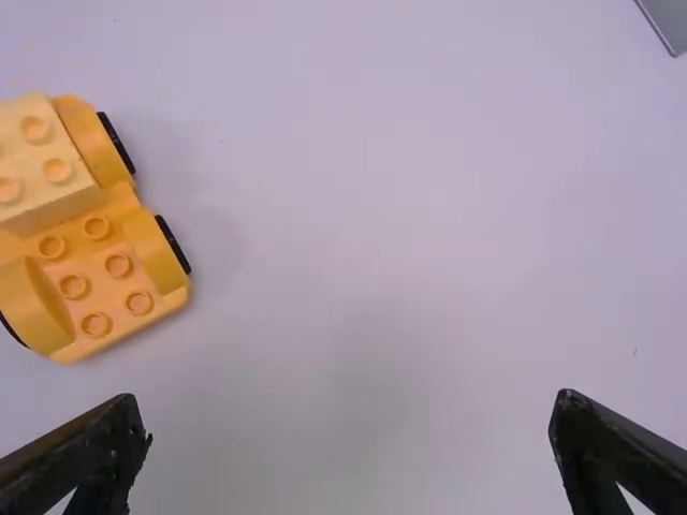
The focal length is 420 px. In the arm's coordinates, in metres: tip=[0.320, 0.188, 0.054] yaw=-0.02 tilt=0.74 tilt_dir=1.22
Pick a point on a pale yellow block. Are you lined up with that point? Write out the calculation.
Pale yellow block: pixel (48, 187)
Where the gripper would land if it went straight down: (290, 392)
Offset right in the image ~ -0.087 m
Offset up in the image ~ 0.069 m
Image right, in the arm's axes = (cos(yaw), sin(yaw)) = (cos(-0.02), sin(-0.02)) = (1.000, -0.020)
Image up, in the arm's axes = (-sin(yaw), cos(yaw)) = (0.020, 1.000)
Move = offset right * image right + offset up * image up = -0.087 * (1.000, -0.020) + 0.069 * (0.020, 1.000) = (-0.086, 0.071) m
Goal = tip + move = (0.320, 0.188) + (-0.086, 0.071) = (0.234, 0.259) m
Distance to move = sqrt((-0.086)**2 + 0.071**2) = 0.112 m
Lined up (within 0.02 m)? 0.112 >= 0.02, so no
